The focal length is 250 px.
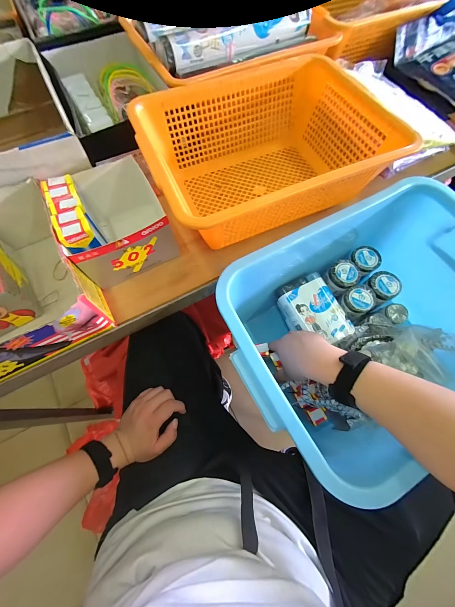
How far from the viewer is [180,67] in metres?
0.435

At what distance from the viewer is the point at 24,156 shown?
32.5 centimetres

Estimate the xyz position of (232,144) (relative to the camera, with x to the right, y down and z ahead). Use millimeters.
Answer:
(11, -314, 488)

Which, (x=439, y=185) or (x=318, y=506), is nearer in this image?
(x=318, y=506)

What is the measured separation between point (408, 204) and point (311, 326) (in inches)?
12.35

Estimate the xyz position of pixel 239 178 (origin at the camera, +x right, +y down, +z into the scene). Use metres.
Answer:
(0.025, -0.249, 0.490)

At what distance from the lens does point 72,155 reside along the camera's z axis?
13.70 inches

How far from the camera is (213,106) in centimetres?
42.8

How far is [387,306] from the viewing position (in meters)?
0.508

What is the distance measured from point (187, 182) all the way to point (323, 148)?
0.271 metres

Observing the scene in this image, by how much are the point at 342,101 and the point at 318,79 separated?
81 millimetres

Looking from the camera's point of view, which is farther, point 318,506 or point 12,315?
point 318,506

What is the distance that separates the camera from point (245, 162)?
50.6 cm

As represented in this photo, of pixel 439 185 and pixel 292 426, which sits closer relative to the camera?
pixel 292 426

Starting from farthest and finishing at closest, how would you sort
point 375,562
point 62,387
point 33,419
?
point 62,387
point 33,419
point 375,562

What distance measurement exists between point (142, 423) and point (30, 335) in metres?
0.217

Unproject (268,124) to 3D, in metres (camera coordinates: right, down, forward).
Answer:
(0.081, -0.354, 0.486)

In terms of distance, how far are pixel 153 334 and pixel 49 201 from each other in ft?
1.028

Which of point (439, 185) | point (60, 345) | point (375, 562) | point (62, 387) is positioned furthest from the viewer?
point (62, 387)

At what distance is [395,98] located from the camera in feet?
1.511

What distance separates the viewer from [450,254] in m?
0.464

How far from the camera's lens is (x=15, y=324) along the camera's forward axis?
36.1 cm

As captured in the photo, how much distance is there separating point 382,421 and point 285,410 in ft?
0.375
